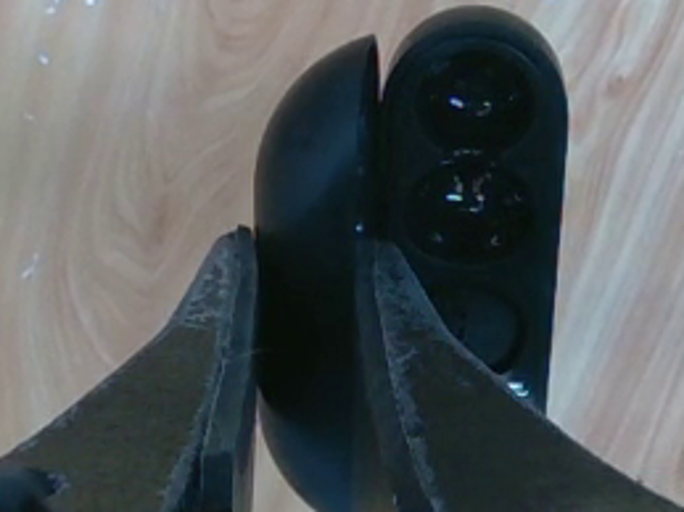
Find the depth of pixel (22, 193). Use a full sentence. The camera is separated from pixel (22, 193) by 27.8 centimetres.
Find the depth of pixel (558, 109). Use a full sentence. The camera is separated from pixel (558, 109) by 14.2 centimetres.
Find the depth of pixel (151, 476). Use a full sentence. The camera is separated from pixel (151, 476) by 7.7 centimetres.
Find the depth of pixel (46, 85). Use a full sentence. The camera is separated from pixel (46, 85) by 27.0 centimetres.
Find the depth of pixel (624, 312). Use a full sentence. The camera is separated from pixel (624, 312) by 30.2 centimetres.
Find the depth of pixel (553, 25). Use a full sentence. The camera is separated from pixel (553, 25) by 27.4 centimetres.
